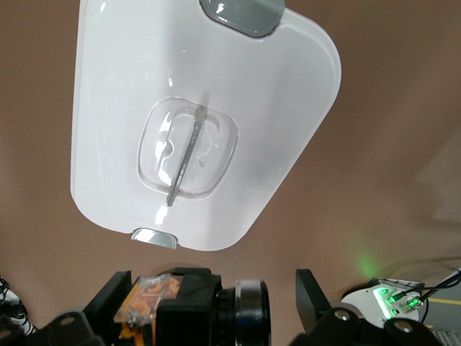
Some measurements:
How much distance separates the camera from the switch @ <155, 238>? Around 0.388 meters
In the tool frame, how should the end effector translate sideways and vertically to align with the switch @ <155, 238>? Left 0.094 meters, down 0.055 meters
